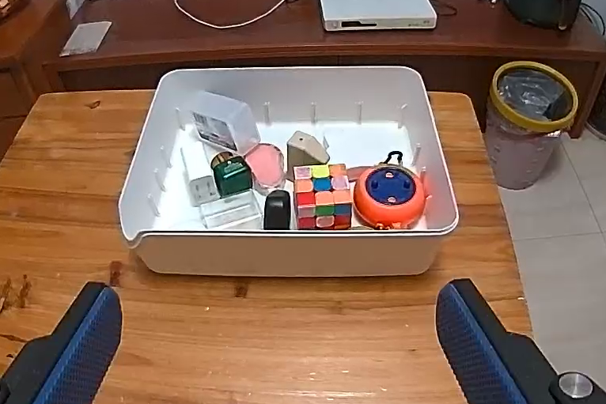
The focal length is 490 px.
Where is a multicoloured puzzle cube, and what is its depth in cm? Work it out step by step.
Position in the image: (323, 192)
Opposite edges: (293, 196), (351, 196)
Size in the image = 351 - 293 = 58 px
True size ≈ 5.6 cm
Depth = focal length × true size / size in the image = 490 × 5.6 / 58 = 47.3 cm
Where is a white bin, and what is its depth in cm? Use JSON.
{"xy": [367, 114], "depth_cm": 60.9}
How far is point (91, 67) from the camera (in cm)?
132.7
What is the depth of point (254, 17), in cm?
138.8
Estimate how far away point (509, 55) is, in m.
1.257
